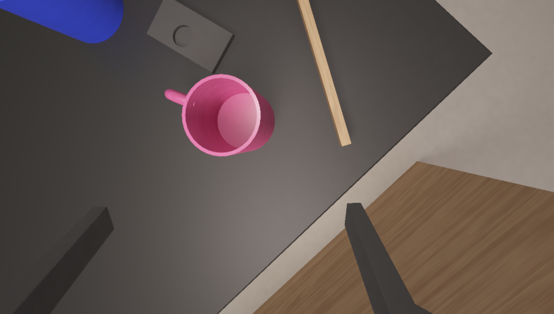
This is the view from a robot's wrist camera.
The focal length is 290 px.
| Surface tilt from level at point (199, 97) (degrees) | 90 |
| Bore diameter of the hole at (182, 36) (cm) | 2.5 |
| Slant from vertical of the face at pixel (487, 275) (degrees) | 0 |
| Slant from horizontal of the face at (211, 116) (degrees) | 90 |
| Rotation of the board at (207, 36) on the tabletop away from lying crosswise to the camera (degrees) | 31 |
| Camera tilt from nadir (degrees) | 8 |
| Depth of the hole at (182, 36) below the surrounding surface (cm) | 0.5 |
